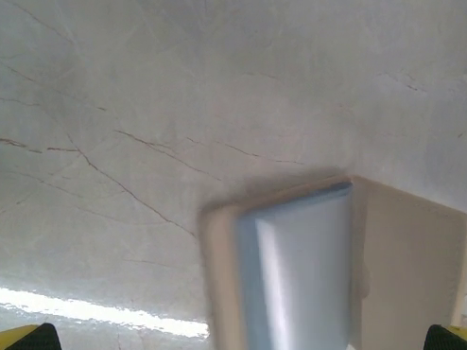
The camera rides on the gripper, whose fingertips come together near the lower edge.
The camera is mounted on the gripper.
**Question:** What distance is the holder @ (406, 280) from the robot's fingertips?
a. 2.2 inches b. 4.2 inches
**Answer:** b. 4.2 inches

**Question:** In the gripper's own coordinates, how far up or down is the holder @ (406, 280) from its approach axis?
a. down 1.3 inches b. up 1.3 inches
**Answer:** a. down 1.3 inches

